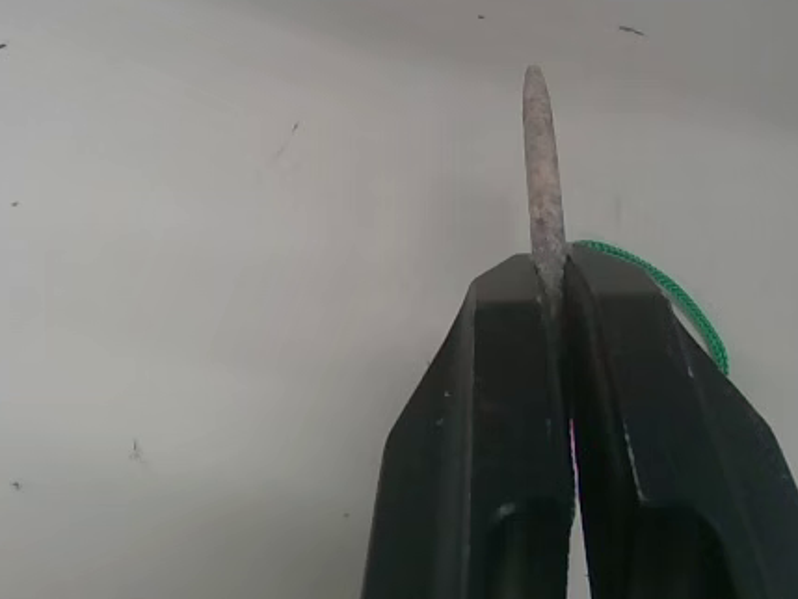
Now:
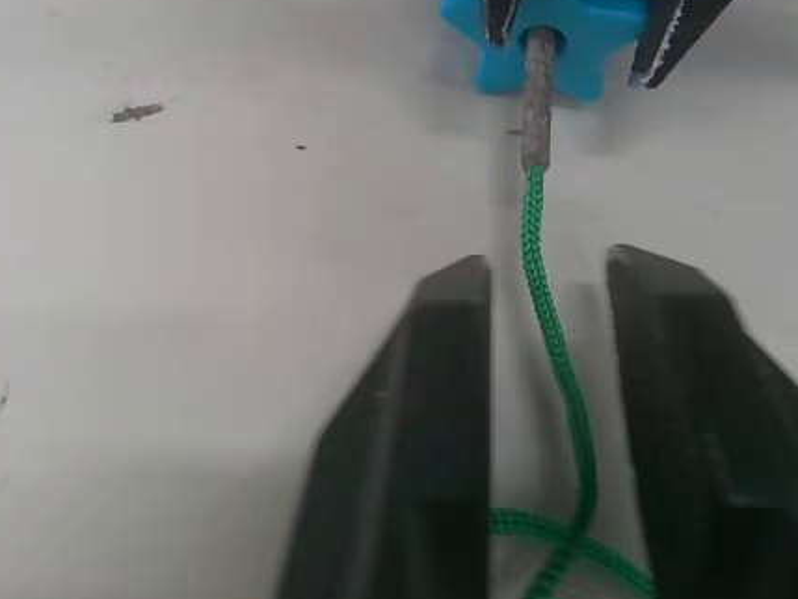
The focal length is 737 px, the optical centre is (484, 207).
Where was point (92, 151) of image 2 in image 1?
[341, 7]
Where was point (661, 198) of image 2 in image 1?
[715, 83]
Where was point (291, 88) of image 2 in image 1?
out of view
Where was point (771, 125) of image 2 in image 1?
out of view
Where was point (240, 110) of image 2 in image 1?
out of view
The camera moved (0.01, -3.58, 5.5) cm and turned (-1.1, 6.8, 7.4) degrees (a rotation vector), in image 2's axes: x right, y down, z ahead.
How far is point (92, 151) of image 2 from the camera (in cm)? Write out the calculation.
Match in image 1: (341, 7)
Lens distortion: small
With the camera's turn undone = (341, 7) rotated by (1.1, -6.8, -7.4) degrees = (220, 12)
Disparity in y = 12 - 151 = -139 px
Pixels from centre = 12 - 207 = -195 px
Depth = (focal length * move down - pixels from centre * move ahead) / disparity = (737 * (-3.58) - (-195) * 5.5) / (-139) = (-2638.46 - (-1072.5)) / (-139) = -1565.96 / (-139) = 11.3 cm
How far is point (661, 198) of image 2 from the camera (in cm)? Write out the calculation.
Match in image 1: (715, 83)
Lens distortion: small
With the camera's turn undone = (715, 83) rotated by (1.1, -6.8, -7.4) degrees = (605, 50)
Disparity in y = 50 - 198 = -148 px
Pixels from centre = 50 - 207 = -157 px
Depth = (focal length * move down - pixels from centre * move ahead) / disparity = (737 * (-3.58) - (-157) * 5.5) / (-148) = (-2638.46 - (-863.5)) / (-148) = -1774.96 / (-148) = 12.0 cm
